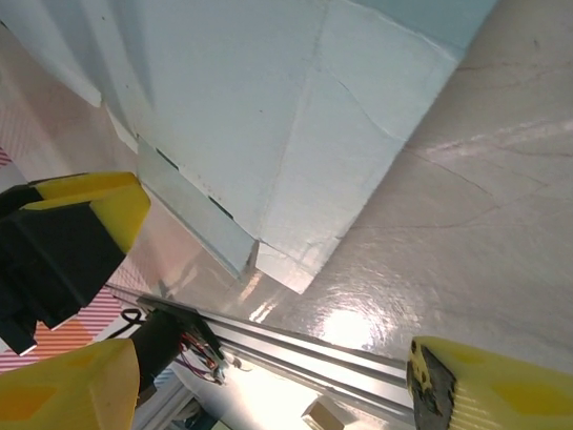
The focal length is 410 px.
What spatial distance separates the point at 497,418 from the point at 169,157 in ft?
0.761

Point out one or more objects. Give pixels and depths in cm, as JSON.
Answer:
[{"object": "box", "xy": [247, 77], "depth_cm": 16.9}]

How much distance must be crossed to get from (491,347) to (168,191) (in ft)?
0.716

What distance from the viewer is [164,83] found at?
0.212m

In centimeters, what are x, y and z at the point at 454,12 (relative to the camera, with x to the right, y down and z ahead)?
(4.3, -5.3, 10.7)

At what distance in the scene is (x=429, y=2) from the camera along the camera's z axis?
0.109m

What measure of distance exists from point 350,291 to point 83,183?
7.18 inches

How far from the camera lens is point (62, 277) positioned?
0.675 ft

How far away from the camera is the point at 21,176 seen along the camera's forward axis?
0.705 meters

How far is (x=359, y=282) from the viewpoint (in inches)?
8.35

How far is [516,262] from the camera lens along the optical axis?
14.3 centimetres

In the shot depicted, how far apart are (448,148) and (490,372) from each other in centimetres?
7.8

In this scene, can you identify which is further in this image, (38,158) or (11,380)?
(38,158)

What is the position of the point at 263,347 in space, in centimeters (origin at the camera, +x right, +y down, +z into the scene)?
(-2.1, 12.0, 37.6)

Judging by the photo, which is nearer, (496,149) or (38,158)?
(496,149)

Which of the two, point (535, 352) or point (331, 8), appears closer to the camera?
point (331, 8)

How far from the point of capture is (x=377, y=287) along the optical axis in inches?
8.04

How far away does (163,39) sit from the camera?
0.189 meters
